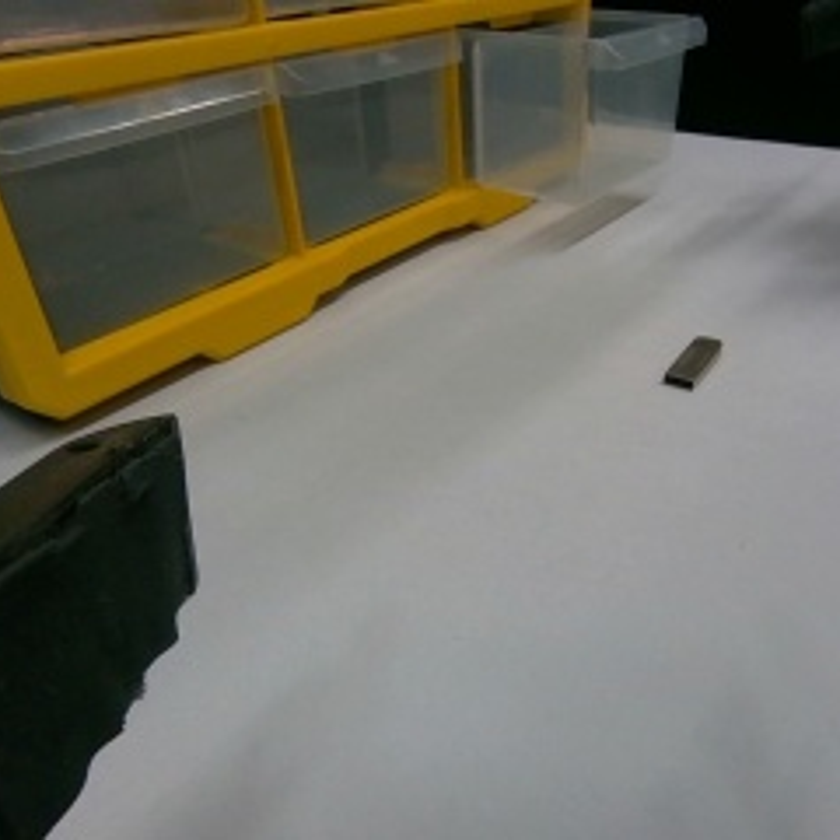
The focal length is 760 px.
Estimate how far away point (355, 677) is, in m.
0.182
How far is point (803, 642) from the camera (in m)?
0.187
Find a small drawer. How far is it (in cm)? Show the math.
Location: (131, 173)
Edge pixels: (121, 96), (163, 309)
Size in the image = sqrt((163 - 121)**2 + (309 - 96)**2) = 217 px
Real size ~ 7.9 cm
Distance from the camera = focal length * real size / size in the image = 760 * 7.9 / 217 = 27.7 cm
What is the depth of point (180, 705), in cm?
17.6
